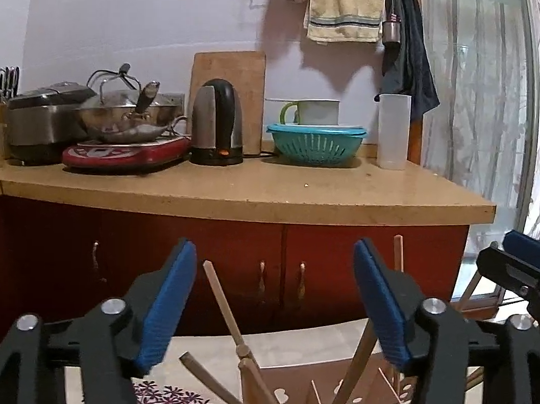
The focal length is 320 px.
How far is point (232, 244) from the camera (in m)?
0.557
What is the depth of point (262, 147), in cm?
103.8
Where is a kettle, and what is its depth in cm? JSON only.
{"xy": [217, 107], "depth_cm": 79.2}
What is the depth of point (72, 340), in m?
0.063
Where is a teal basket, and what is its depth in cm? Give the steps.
Position in the image: (316, 146)
Edge pixels: (274, 144), (357, 147)
Span in pixels = sqrt((357 - 274)^2 + (147 - 144)^2) = 83 px
Actual span ≈ 22.7 cm
Depth = focal length * actual span / span in pixels = 320 * 22.7 / 83 = 87.5 cm
